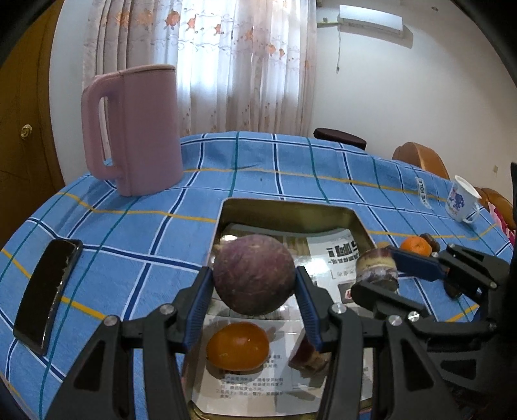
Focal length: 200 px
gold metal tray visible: yes
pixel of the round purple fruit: (254,274)
